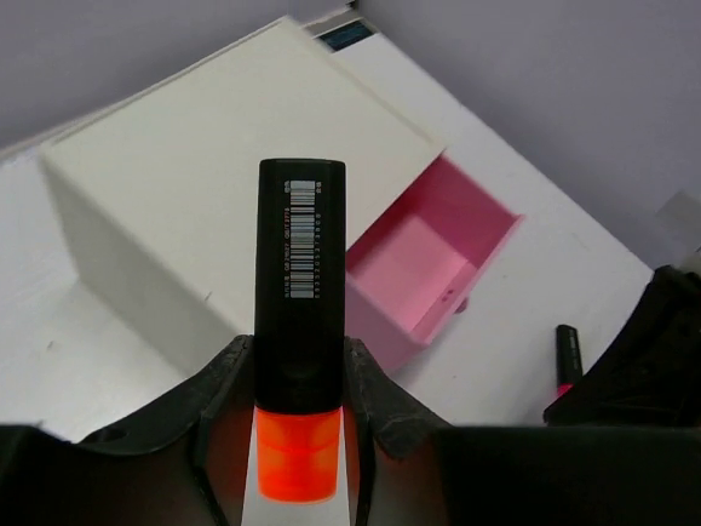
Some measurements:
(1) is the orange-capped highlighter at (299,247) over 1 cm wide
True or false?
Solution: true
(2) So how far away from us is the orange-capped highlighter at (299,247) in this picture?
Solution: approximately 0.131 m
